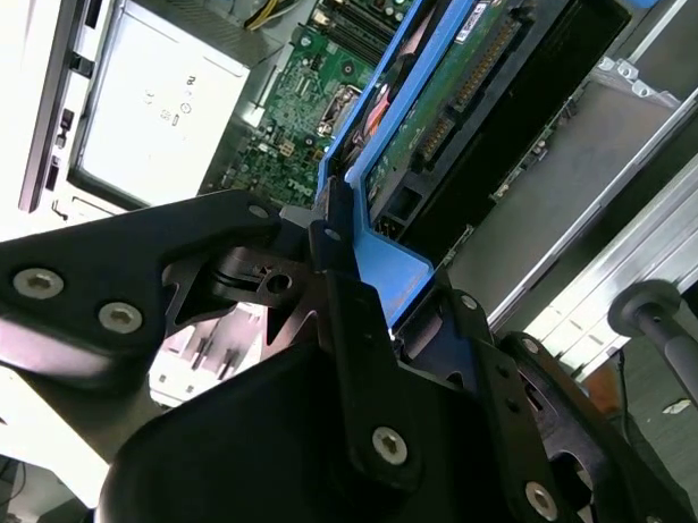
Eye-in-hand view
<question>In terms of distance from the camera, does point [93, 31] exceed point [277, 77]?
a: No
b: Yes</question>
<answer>a</answer>
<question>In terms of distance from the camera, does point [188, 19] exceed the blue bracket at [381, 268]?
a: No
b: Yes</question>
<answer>b</answer>
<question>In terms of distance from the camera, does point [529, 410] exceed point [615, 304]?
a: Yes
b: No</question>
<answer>b</answer>
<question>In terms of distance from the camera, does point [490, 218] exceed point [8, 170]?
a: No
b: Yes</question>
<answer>b</answer>
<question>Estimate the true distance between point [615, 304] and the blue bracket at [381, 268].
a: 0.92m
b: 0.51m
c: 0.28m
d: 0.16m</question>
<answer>b</answer>
